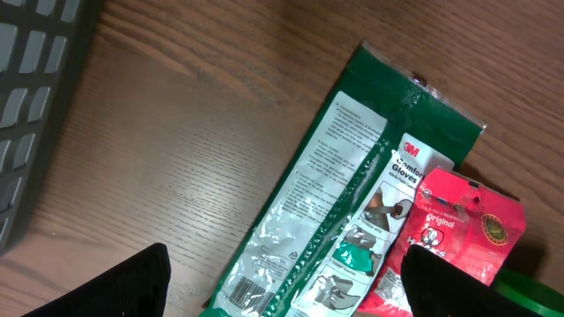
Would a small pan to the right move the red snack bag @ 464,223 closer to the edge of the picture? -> no
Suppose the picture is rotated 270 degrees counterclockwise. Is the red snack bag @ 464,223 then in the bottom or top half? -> bottom
